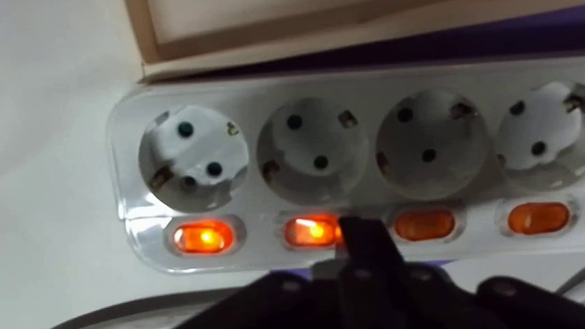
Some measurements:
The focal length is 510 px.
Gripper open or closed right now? It looks closed, with the dark fingers together at the tip.
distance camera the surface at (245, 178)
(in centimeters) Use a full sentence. Relative to the camera, the surface at (245, 178) sits at a depth of 18.7cm.
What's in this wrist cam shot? A white power strip with round sockets and a row of orange switches, some of them lit, with a dark gripper reaching in from the bottom edge.
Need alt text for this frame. A dark gripper at the switches of a white power strip, seen from above.
